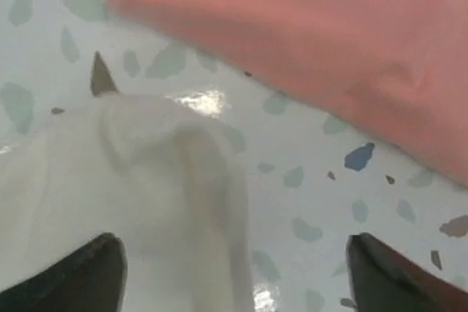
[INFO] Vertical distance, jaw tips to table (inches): 4.4
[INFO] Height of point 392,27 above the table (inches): 1.4
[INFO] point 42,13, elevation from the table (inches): 0.0
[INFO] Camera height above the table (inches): 10.0
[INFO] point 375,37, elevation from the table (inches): 1.5
